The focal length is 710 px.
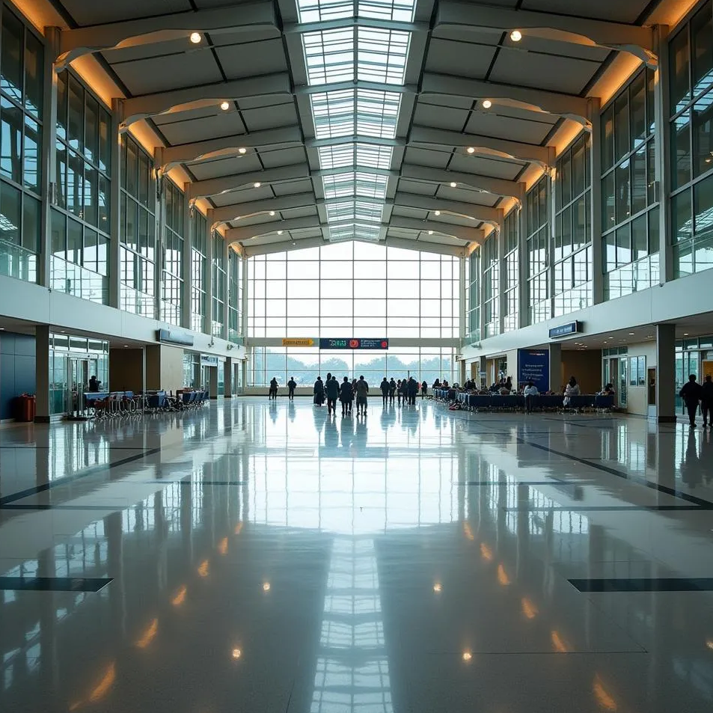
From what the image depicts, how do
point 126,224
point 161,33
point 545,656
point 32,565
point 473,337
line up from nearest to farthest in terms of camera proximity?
point 545,656, point 32,565, point 161,33, point 126,224, point 473,337

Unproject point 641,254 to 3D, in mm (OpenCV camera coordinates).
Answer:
(8938, -3214, 22262)

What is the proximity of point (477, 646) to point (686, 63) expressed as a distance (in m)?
19.7

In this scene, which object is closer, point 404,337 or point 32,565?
point 32,565

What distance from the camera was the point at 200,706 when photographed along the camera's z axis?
2.86m

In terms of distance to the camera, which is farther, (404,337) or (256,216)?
(404,337)

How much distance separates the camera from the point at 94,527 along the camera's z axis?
635 cm

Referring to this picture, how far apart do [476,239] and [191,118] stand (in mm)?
24341

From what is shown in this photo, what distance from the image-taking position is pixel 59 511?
23.5 ft

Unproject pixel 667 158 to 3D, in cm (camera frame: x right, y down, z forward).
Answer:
(873, -554, 1991)

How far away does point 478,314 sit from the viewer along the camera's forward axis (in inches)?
1965

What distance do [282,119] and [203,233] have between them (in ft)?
44.3

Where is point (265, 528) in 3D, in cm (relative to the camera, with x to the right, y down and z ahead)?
(-81, 153, 632)

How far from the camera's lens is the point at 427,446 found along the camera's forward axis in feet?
47.1

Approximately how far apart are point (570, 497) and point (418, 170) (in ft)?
96.5

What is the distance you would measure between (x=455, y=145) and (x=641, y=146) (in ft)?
30.2

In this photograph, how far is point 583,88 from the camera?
981 inches

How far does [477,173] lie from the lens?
35.7 meters

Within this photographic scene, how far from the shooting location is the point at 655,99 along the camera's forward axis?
2029cm

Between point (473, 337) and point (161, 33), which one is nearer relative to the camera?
point (161, 33)

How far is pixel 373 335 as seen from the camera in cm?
5547

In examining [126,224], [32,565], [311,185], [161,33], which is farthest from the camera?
[311,185]

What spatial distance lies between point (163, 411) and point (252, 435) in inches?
549
